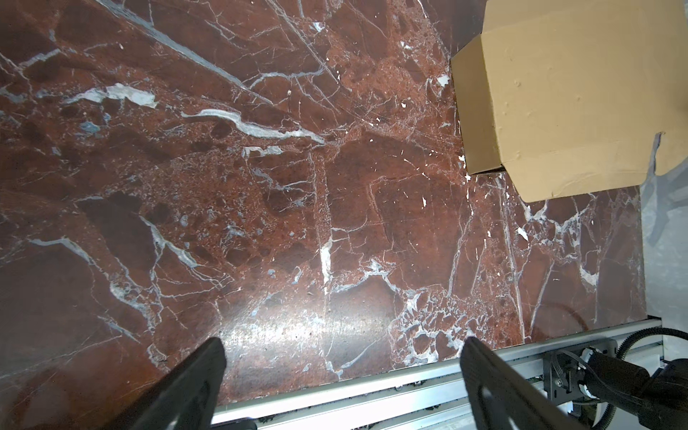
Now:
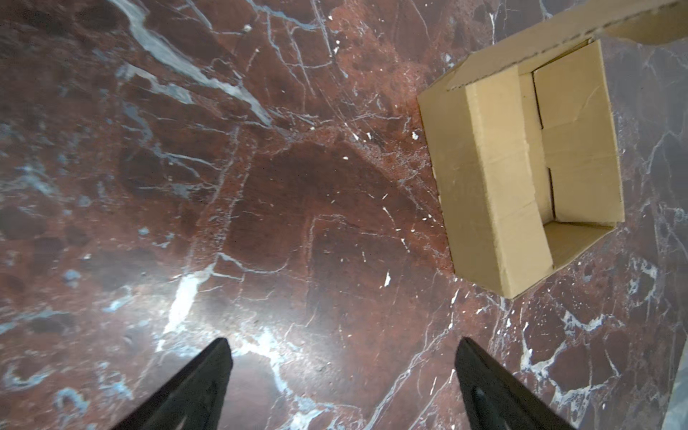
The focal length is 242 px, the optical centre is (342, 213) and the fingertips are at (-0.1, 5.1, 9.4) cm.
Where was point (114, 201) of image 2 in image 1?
[271, 224]
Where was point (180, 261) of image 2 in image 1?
[315, 241]
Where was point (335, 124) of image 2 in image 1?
[357, 123]
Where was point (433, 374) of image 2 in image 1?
[473, 247]
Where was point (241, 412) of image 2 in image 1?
[379, 310]
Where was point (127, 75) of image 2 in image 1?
[247, 153]
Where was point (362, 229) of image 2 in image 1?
[398, 178]
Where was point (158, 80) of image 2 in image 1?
[262, 148]
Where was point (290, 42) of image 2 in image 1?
[313, 87]
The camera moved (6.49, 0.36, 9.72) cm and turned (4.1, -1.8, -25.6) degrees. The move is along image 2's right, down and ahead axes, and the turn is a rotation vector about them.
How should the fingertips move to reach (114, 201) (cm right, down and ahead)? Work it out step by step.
In image 1: (271, 224)
Lens distortion: small
Without the rotation = (271, 224) rotated by (-4.1, 1.8, 25.6) degrees = (277, 211)
Parallax in x = 277 - 114 = 163 px
Pixels from centre = 277 - 342 = -65 px
Depth = (focal length * move right - pixels from centre * move ahead) / parallax = (242 * 6.49 - (-65) * 9.72) / 163 = (1570.58 - (-631.8)) / 163 = 2202.38 / 163 = 13.5 cm
Right of the camera = (x - centre x) * depth / focal length = (114 - 342) * 13.5 / 242 = -12.7 cm
Down from the camera = (y - centre y) * depth / focal length = (201 - 213) * 13.5 / 242 = -0.7 cm
From the fingertips = (right, down, depth) - fingertips = (-12.7, -0.7, 13.5) - (-0.1, 5.1, 9.4) = (-12.6, -5.8, 4.1) cm
Would closing now pinch that exact spot? no
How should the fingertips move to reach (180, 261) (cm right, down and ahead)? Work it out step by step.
In image 1: (315, 241)
Lens distortion: small
Without the rotation = (315, 241) rotated by (-4.1, 1.8, 25.6) degrees = (309, 245)
Parallax in x = 309 - 180 = 129 px
Pixels from centre = 309 - 342 = -33 px
Depth = (focal length * move right - pixels from centre * move ahead) / parallax = (242 * 6.49 - (-33) * 9.72) / 129 = (1570.58 - (-320.76)) / 129 = 1891.34 / 129 = 14.7 cm
Right of the camera: about -9.9 cm
Down from the camera: about 2.7 cm
From the fingertips = (right, down, depth) - fingertips = (-9.9, 2.7, 14.7) - (-0.1, 5.1, 9.4) = (-9.8, -2.4, 5.3) cm
Would closing now pinch that exact spot? no
